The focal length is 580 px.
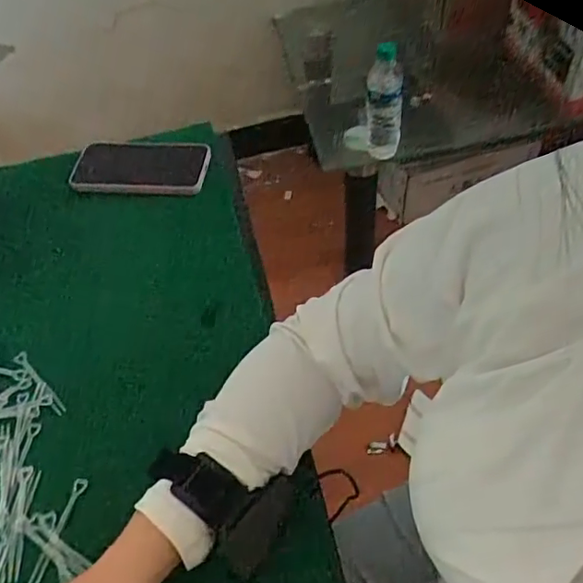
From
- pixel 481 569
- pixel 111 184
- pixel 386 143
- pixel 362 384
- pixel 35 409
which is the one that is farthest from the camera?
pixel 386 143

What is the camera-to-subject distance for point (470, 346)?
12.44 inches

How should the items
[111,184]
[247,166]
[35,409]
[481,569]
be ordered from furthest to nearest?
[247,166] → [111,184] → [35,409] → [481,569]

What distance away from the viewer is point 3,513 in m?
0.455

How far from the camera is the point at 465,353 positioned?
1.055 ft

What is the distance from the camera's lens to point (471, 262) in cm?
31.9

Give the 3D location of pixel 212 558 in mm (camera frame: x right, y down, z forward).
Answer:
(-55, 186, 400)

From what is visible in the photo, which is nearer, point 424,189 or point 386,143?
point 386,143

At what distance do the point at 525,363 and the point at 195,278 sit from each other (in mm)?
528

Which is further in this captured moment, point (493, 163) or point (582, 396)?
point (493, 163)

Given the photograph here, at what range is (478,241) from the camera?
0.320 metres

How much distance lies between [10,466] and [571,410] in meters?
0.427

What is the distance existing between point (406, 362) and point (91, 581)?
0.810 feet

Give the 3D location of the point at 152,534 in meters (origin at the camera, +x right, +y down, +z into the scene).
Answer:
(-0.090, 0.158, 0.376)

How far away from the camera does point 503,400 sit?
0.295 meters

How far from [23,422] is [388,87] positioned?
80.5 centimetres

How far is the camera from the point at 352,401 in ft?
1.503

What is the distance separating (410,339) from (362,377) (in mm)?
89

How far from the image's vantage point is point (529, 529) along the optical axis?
27.7 cm

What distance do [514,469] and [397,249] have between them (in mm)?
164

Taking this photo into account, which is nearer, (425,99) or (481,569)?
(481,569)

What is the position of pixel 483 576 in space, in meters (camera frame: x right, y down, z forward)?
(0.099, 0.146, 0.296)

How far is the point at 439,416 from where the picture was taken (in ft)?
1.121
